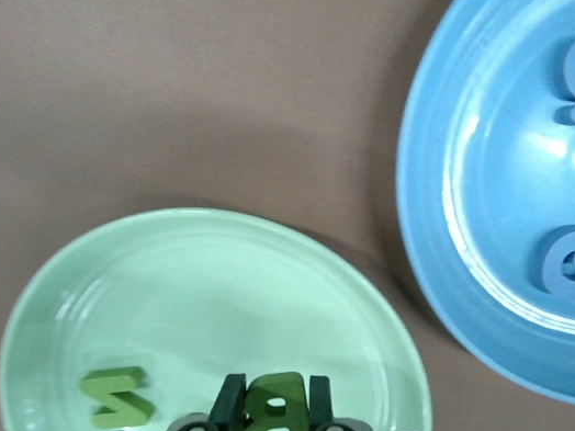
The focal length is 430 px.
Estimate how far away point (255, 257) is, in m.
0.190
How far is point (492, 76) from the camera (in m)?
0.160
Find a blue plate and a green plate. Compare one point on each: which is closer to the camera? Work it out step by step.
Blue plate: at (525, 154), depth ~ 17.0 cm
Green plate: at (191, 296), depth ~ 20.1 cm
Comparison: 17.0 < 20.1
Answer: blue plate
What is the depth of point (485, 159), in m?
0.170
